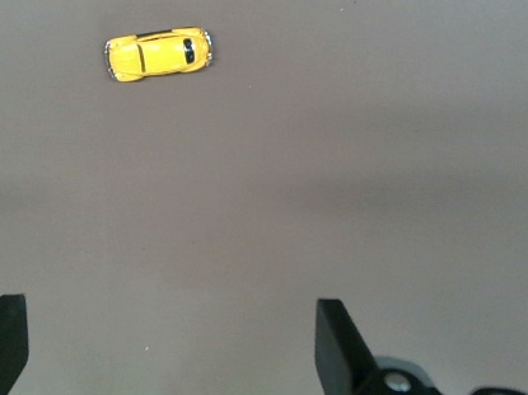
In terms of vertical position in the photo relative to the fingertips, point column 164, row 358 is further down.
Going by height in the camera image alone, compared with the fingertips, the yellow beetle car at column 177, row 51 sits higher.
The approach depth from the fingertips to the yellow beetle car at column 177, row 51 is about 35.7 cm.
